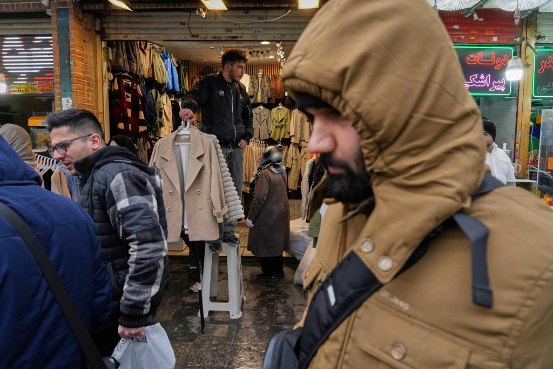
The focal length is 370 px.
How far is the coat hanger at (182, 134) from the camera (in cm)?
300.0
